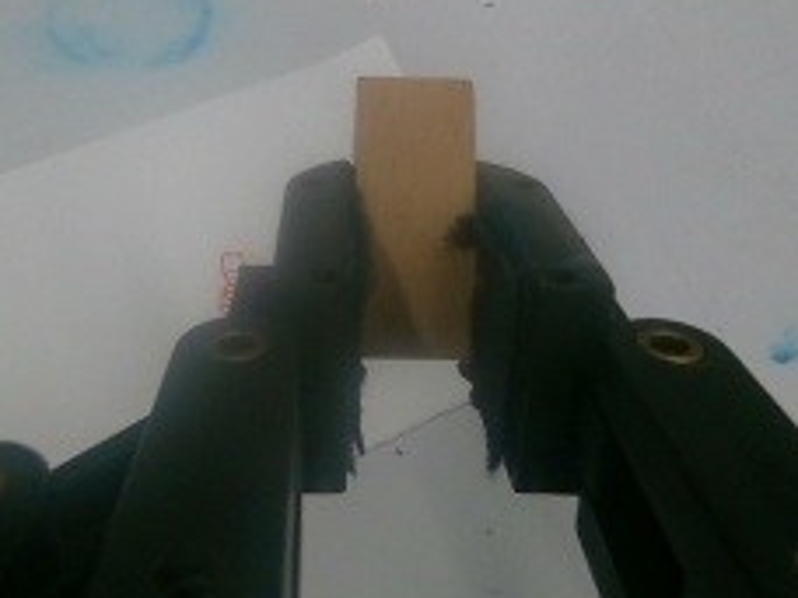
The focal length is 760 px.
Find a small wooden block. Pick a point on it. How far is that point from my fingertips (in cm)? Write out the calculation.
Where the fingertips would meet: pixel (409, 250), depth ≈ 11.2 cm
Small wooden block: pixel (414, 110), depth ≈ 9.7 cm
Ahead = object depth − fingertip depth = 9.7 − 11.2 = -1.5 cm
Right of the fingertips ≈ 0.0 cm
Down from the fingertips ≈ -1.9 cm
Distance = √(ahead² + right² + down²) = √((-1.5)² + 0.0² + (-1.9)²) = 2.4 cm
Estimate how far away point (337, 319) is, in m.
0.078
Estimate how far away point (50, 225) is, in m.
0.196
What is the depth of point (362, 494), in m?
0.175
